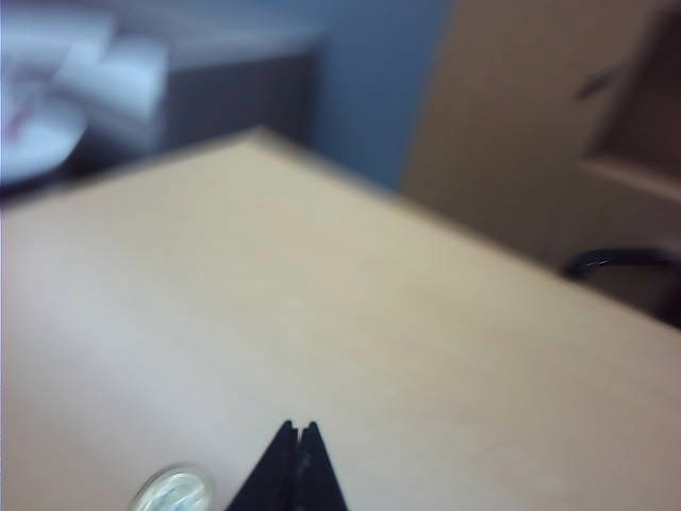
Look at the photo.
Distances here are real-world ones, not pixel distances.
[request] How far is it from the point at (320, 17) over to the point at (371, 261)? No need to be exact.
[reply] 6 feet
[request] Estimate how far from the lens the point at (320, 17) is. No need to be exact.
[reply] 7 feet
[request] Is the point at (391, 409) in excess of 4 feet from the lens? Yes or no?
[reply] No
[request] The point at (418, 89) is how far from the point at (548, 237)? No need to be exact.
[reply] 3 feet
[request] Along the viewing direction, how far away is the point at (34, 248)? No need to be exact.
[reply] 2 feet
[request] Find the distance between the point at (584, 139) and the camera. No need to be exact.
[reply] 4 feet
